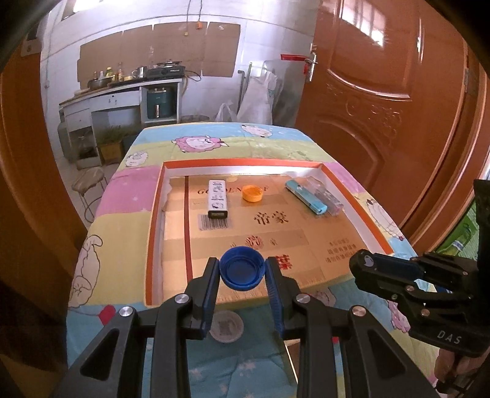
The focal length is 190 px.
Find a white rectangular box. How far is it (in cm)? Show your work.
Pixel: (217, 198)
Endpoints: (208, 199), (226, 199)
Span in the image = 226 - 208 = 18 px
True span ≈ 2.5 cm
Depth = focal length · true span / span in the image = 190 · 2.5 / 18 = 26.4 cm
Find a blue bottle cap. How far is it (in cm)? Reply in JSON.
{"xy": [242, 268], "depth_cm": 12.4}
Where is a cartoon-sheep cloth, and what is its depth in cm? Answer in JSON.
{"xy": [129, 195], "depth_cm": 25.2}
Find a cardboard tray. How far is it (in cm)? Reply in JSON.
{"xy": [154, 214], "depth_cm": 20.0}
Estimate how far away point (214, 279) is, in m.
0.099
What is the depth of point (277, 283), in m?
0.091
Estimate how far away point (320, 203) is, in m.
0.274
